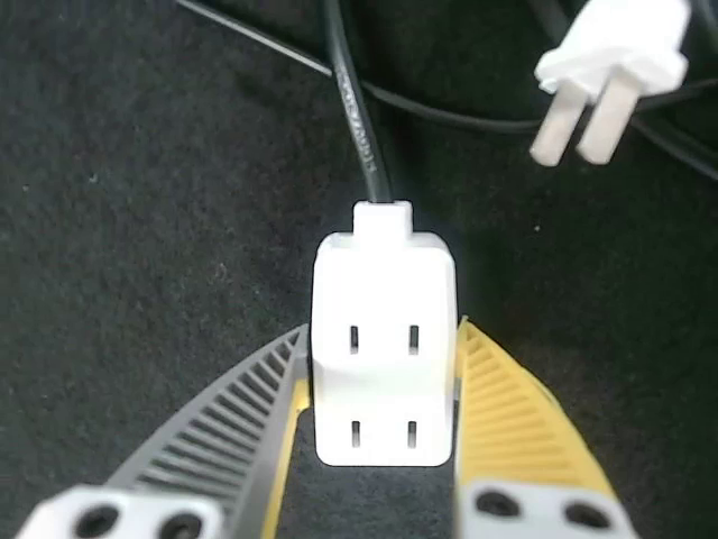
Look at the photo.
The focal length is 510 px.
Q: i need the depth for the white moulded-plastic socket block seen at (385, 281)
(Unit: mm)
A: 100
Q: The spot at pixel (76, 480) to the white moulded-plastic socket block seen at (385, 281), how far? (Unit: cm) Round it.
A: 12
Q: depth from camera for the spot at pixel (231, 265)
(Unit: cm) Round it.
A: 13
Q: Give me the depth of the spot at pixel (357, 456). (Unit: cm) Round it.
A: 11
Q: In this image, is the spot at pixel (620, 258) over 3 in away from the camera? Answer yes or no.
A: yes
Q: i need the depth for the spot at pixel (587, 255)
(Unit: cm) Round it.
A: 11
